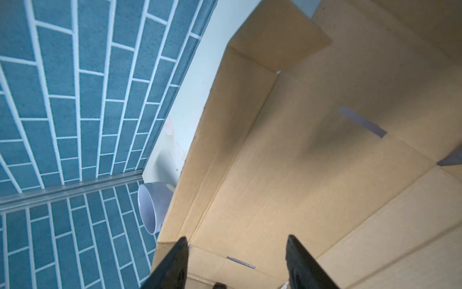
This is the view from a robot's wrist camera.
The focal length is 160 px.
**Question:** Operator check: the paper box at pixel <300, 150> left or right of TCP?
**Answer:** right

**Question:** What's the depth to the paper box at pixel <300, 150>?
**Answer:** 12.3 cm

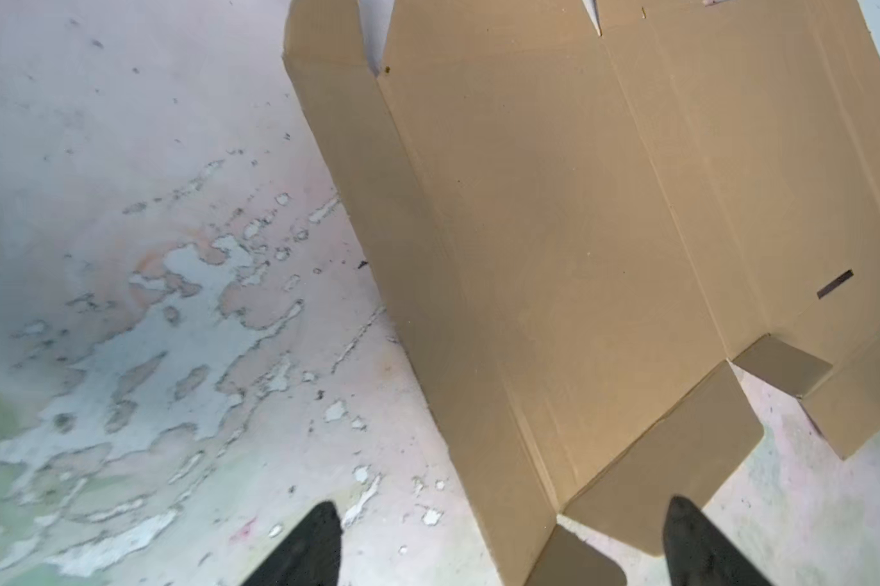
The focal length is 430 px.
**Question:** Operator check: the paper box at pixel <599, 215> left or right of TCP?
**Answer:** right

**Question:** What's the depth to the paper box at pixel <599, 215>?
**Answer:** 23.6 cm

